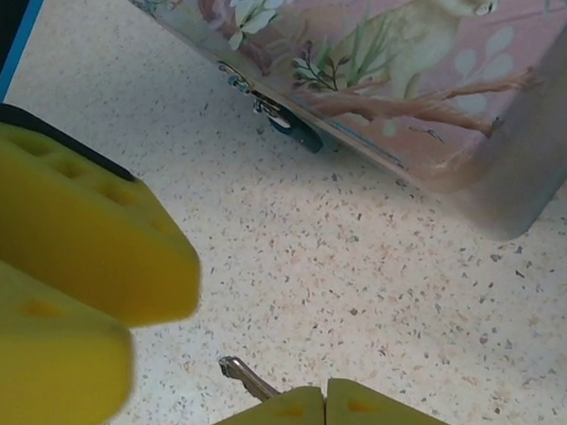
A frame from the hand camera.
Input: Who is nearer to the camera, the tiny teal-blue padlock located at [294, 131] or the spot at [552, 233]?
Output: the spot at [552, 233]
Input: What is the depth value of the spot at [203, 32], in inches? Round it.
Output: roughly 9 in
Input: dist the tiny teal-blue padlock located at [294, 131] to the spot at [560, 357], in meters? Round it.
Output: roughly 0.15 m
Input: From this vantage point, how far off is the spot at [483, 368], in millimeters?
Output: roughly 185 mm
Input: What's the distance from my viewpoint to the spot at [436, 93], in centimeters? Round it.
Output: roughly 14 cm
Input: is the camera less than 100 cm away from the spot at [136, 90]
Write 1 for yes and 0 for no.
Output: 1
